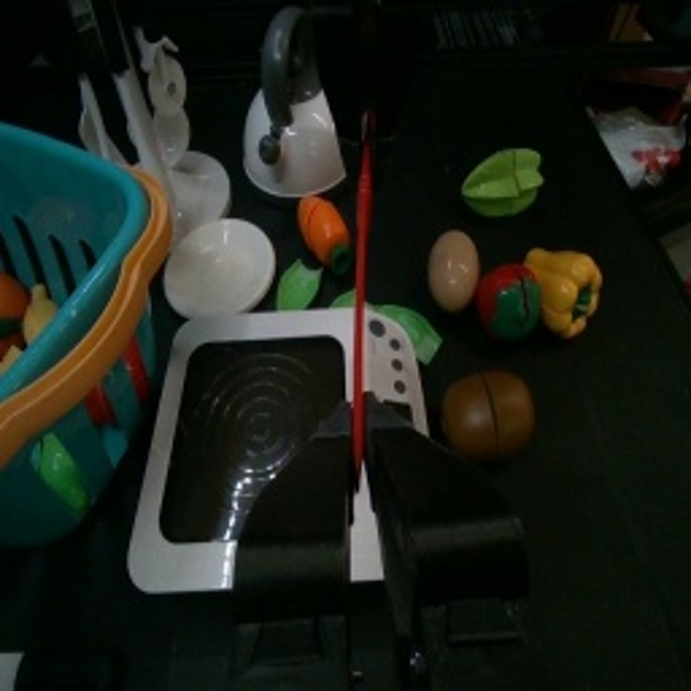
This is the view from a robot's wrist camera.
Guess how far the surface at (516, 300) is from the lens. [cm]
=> 34.9 centimeters
